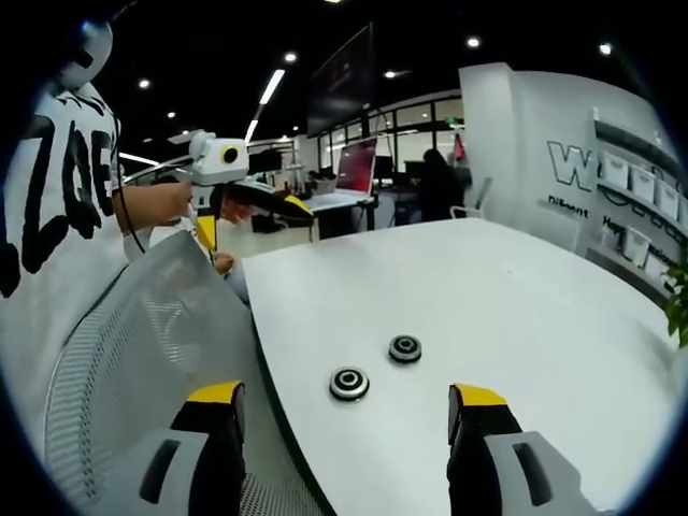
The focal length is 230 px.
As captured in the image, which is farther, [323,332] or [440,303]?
[440,303]

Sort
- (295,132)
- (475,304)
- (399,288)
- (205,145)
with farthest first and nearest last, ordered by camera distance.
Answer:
(295,132) > (399,288) > (475,304) > (205,145)

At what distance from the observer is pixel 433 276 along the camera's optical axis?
0.484 metres

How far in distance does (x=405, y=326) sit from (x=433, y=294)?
120mm

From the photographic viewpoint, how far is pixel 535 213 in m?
1.484

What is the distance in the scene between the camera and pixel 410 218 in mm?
2205

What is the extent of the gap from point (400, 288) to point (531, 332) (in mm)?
271

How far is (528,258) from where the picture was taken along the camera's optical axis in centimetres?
57.8

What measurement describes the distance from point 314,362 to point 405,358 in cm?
11.5

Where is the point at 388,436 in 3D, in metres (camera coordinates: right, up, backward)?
(0.042, -0.161, -0.180)

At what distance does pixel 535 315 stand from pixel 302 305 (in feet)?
1.482

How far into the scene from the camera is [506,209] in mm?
1747

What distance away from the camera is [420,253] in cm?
61.4

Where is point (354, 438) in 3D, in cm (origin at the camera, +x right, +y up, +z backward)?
(0.8, -16.1, -18.1)

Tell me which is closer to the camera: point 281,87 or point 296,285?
point 296,285

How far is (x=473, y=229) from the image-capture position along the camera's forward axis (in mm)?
876

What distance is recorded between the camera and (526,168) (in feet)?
4.834
